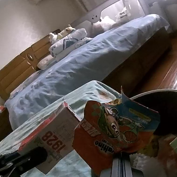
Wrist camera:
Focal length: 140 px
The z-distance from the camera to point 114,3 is 182 centimetres.
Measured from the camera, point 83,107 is 33 centimetres away.
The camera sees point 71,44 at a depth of 187 centimetres.
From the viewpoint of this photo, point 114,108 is 12 centimetres away.
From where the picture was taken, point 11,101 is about 157 centimetres away.
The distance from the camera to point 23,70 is 246 centimetres.
